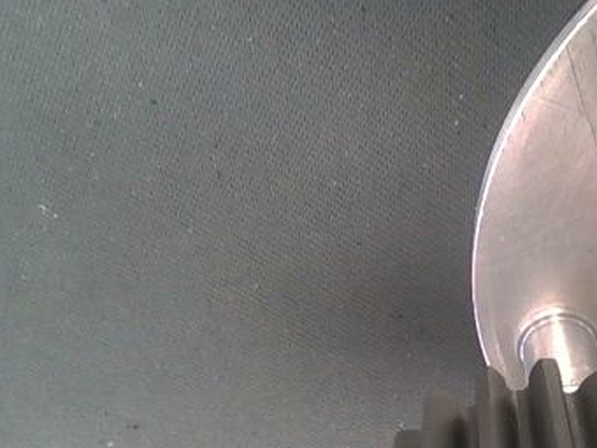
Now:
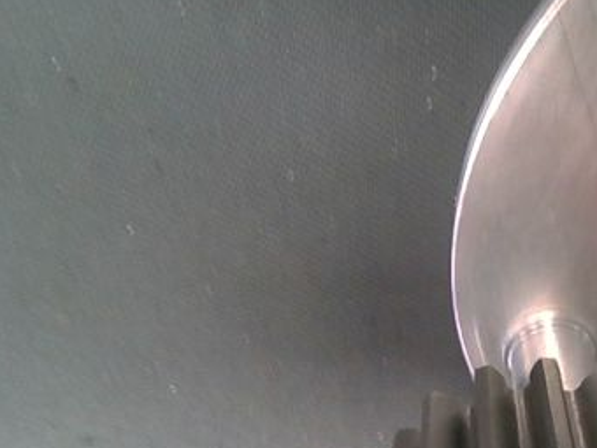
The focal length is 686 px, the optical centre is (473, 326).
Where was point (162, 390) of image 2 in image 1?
[206, 380]
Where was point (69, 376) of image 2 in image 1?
[124, 366]
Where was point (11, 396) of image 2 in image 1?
[70, 383]
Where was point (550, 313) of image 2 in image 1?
[557, 309]
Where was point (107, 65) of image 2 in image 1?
[185, 89]
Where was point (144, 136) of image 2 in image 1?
[211, 149]
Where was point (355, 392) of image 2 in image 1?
[381, 384]
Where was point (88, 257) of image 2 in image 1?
[152, 255]
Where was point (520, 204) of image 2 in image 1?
[533, 212]
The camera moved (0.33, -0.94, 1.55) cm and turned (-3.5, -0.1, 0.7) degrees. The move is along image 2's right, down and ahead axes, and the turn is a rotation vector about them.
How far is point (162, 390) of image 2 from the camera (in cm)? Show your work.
In image 1: (206, 380)
Lens distortion: small
Corrected for the turn = (206, 380) rotated by (3.5, 0.1, -0.7) degrees = (209, 341)
Disparity in y = 341 − 390 = -49 px
Pixels from centre = 341 − 326 = 15 px
Depth = (focal length × move down − pixels from centre × move ahead) / disparity = (686 × (-0.94) − 15 × 1.55) / (-49) = (-644.84 − 23.25) / (-49) = -668.09 / (-49) = 13.6 cm
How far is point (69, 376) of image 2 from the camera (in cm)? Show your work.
In image 1: (124, 366)
Lens distortion: small
Corrected for the turn = (124, 366) rotated by (3.5, 0.1, -0.7) degrees = (126, 328)
Disparity in x = 126 − 69 = 57 px
Pixels from centre = 126 − 473 = -347 px
Depth = (focal length × move right − pixels from centre × move ahead) / disparity = (686 × 0.33 − (-347) × 1.55) / 57 = (226.38 − (-537.85)) / 57 = 764.23 / 57 = 13.4 cm
